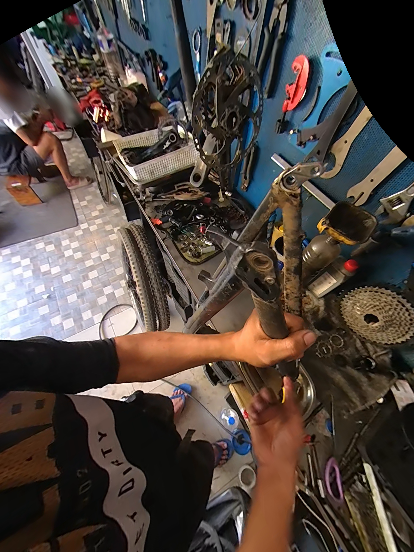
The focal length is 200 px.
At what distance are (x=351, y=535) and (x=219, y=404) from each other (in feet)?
2.814

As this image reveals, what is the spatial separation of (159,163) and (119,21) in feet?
3.821

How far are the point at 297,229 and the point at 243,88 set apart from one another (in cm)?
34.1

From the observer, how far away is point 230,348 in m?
0.298

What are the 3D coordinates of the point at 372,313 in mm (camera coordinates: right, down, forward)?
(447, 102, 530)

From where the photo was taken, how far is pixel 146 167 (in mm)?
787

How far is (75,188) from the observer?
2.135 m

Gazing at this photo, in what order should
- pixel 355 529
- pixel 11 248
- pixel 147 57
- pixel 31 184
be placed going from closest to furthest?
pixel 355 529 → pixel 147 57 → pixel 11 248 → pixel 31 184

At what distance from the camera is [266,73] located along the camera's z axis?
0.542m

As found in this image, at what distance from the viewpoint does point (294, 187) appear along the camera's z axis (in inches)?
9.89

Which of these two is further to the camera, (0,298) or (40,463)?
(0,298)

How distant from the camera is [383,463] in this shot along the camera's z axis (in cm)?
41.8

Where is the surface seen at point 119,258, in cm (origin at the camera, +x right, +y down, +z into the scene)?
(-77.1, -15.2, 172.8)

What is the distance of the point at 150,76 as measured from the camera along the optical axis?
1129mm

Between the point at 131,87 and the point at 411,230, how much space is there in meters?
1.263

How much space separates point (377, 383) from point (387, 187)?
50.4cm

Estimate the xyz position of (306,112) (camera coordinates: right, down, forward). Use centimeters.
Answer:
(25.1, -41.1, 49.5)

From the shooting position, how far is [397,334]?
517 mm

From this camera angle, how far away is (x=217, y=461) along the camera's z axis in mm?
1073

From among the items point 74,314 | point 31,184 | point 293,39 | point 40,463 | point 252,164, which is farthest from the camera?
point 31,184

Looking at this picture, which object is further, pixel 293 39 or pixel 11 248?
pixel 11 248

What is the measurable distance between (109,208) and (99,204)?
0.112 meters

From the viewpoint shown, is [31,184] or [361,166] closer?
[361,166]
